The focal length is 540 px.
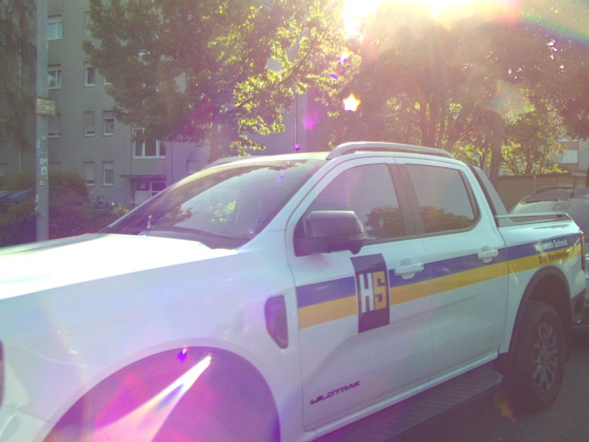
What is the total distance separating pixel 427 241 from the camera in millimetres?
3123

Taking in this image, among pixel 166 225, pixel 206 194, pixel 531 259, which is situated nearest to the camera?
pixel 166 225

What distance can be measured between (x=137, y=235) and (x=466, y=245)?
1.98 m

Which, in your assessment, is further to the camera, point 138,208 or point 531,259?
point 531,259

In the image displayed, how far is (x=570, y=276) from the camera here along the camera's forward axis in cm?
451

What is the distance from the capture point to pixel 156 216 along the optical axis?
306 cm

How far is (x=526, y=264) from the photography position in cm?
392

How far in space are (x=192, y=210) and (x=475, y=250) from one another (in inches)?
69.9

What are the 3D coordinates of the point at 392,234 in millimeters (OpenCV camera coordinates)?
(527, 67, 3015)

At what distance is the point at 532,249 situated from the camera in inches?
158

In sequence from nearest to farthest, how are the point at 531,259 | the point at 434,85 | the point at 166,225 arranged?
1. the point at 166,225
2. the point at 531,259
3. the point at 434,85

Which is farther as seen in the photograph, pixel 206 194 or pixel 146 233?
pixel 206 194

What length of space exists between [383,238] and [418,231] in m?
0.34

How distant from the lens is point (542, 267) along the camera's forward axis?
4.03 metres

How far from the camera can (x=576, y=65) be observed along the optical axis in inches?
640

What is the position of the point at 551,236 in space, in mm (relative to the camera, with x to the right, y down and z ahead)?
(1919, 110, 4230)

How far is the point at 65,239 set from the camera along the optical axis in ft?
8.61

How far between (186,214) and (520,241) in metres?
2.40

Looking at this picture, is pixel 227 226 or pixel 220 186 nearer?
pixel 227 226

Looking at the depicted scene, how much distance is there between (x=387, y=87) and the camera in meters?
21.8

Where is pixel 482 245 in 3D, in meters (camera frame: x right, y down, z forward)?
(1.17, 0.15, 3.53)

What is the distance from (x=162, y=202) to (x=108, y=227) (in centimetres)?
43

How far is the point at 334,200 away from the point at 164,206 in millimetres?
1070
